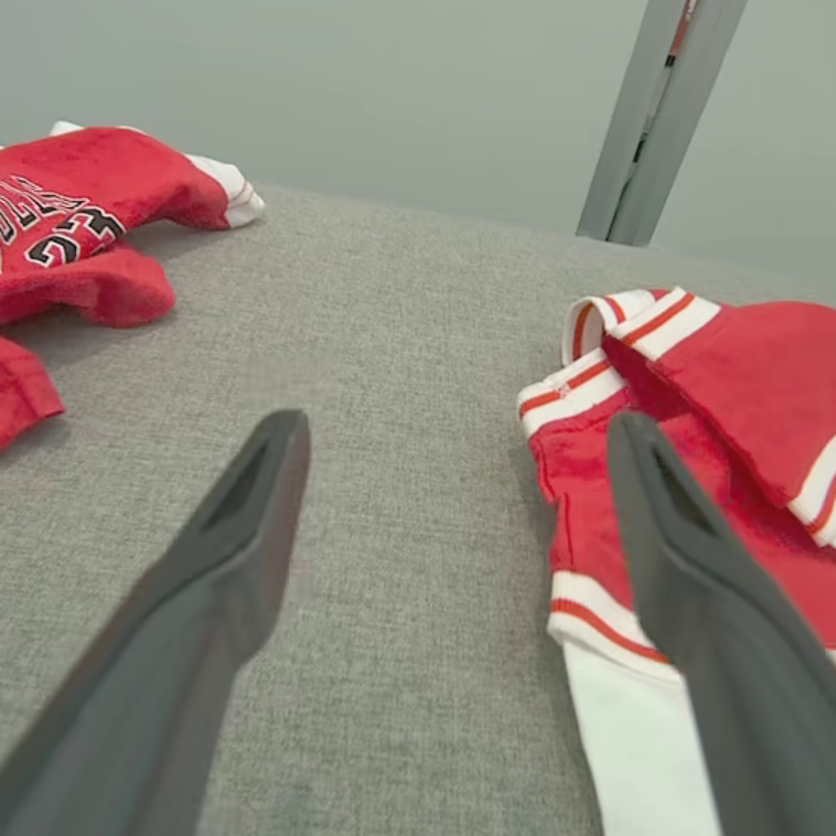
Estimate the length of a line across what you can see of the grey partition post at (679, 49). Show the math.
True span ≈ 7.6 cm
Endpoints: (639, 36), (721, 63)
Span in the image = √((721 - 639)² + (63 - 36)²) = 86 px
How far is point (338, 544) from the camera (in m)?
0.206
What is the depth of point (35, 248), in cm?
25.1
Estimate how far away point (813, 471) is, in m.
0.229
